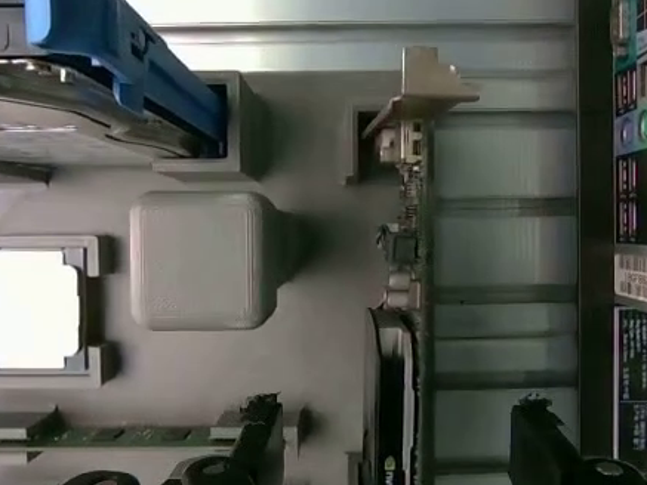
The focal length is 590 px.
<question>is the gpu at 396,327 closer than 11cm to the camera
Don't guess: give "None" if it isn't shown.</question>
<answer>no</answer>
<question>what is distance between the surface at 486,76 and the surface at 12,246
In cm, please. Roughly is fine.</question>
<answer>about 22cm</answer>
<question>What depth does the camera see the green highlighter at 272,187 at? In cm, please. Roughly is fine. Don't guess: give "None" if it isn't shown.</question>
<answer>None</answer>
